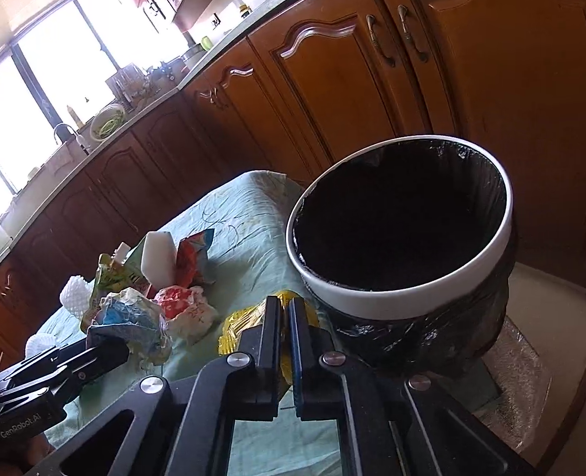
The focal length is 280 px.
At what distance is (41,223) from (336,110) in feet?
5.254

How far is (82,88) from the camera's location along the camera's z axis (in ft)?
4.696

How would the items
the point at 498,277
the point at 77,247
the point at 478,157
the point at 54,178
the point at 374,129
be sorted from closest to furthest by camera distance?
the point at 498,277, the point at 478,157, the point at 374,129, the point at 77,247, the point at 54,178

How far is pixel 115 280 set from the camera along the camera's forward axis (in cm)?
30.0

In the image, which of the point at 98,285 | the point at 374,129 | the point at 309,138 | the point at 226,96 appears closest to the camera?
the point at 98,285

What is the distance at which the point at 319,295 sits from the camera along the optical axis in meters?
0.204

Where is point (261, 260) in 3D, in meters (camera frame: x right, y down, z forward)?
(-0.031, 0.022, 0.282)

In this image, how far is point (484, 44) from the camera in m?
0.272

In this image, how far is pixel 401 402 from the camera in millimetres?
66

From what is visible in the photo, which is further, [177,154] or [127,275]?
[177,154]

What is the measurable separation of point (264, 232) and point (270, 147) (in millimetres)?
860

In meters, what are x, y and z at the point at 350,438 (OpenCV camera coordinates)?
(0.014, 0.046, 0.051)

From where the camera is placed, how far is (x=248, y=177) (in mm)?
476

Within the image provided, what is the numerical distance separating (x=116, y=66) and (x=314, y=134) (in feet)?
6.235

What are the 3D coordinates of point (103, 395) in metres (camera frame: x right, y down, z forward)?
(-0.221, 0.190, 0.235)

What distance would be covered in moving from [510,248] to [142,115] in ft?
5.361

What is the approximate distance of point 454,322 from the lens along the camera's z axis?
0.155 meters

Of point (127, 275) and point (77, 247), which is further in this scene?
point (77, 247)

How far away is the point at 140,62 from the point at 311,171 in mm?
1637

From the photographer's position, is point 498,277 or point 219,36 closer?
point 498,277

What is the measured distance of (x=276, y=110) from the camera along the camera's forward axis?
2.823 feet

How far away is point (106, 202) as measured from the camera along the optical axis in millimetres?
1301

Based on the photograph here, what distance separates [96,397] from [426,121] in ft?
2.330
